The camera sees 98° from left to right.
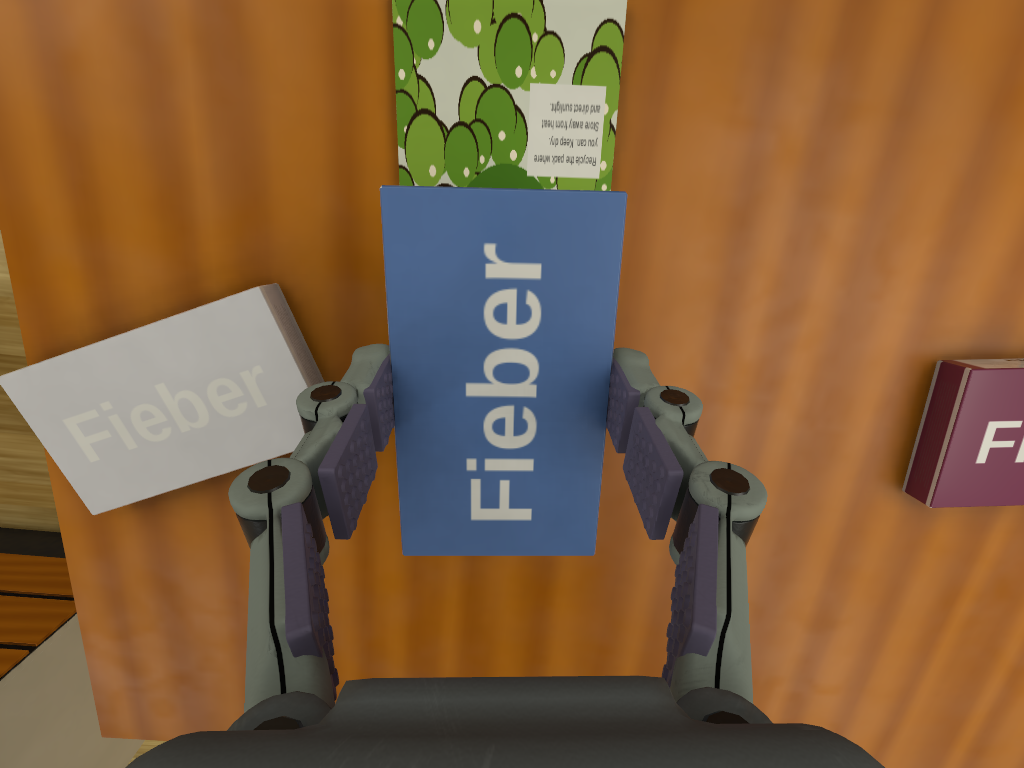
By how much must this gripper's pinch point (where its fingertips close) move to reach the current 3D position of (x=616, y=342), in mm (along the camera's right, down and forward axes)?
(51, -24, 66)

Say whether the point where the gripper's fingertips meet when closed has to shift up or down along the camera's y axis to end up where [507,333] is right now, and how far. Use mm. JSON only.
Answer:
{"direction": "up", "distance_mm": 20}

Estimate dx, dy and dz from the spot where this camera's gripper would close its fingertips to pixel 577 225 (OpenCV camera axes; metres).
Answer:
(0.022, -0.049, -0.014)

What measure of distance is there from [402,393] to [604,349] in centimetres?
6.4

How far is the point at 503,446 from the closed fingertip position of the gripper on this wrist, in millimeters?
17

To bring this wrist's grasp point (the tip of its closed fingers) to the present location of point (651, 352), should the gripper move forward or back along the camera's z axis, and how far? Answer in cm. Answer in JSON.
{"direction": "forward", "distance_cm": 6.8}

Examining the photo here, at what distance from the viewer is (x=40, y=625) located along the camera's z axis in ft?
3.110

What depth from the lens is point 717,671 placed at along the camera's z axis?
2.68 inches

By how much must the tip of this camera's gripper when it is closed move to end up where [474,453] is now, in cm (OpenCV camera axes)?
(-0.9, 1.8, 0.6)

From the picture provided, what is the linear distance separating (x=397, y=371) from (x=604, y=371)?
0.064 m

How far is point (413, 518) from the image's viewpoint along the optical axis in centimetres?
15.3

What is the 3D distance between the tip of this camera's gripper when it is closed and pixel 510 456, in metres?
0.020

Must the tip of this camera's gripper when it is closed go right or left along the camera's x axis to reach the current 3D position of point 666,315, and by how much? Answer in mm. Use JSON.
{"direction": "right", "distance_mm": 73}

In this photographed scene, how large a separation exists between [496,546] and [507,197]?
11.3 cm

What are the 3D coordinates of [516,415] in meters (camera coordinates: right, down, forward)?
(0.001, 0.010, 0.142)

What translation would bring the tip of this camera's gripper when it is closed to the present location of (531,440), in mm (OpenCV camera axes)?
(10, 14, 5)

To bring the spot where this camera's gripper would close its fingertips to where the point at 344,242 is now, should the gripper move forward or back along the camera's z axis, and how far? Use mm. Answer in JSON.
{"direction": "forward", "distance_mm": 50}

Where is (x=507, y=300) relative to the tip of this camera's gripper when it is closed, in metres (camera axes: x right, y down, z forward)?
(0.002, -0.029, -0.009)

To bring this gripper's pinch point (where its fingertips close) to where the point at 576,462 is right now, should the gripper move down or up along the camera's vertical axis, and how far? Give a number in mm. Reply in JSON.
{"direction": "down", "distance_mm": 21}

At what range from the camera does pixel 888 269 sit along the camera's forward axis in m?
0.200
